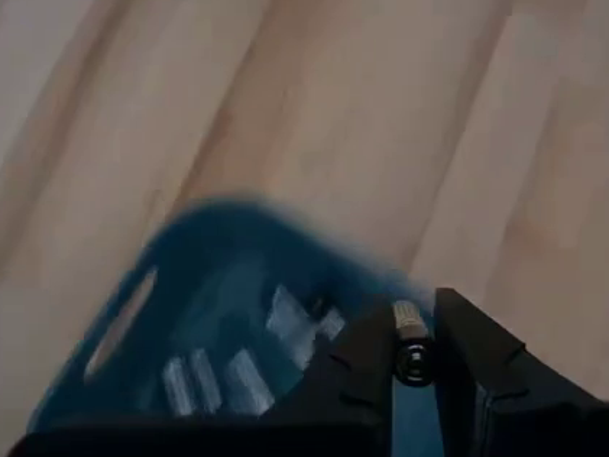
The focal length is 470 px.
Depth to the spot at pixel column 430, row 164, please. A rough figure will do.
Close to 28 centimetres.
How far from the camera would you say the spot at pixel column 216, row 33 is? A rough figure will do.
Roughly 28 centimetres from the viewpoint.
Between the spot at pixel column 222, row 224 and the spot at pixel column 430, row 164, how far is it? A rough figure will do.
Close to 14 centimetres.
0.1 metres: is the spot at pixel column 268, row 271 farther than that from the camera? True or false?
true
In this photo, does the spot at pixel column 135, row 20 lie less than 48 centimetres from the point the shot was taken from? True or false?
true
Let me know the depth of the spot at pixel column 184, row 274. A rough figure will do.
It's 23 centimetres away.
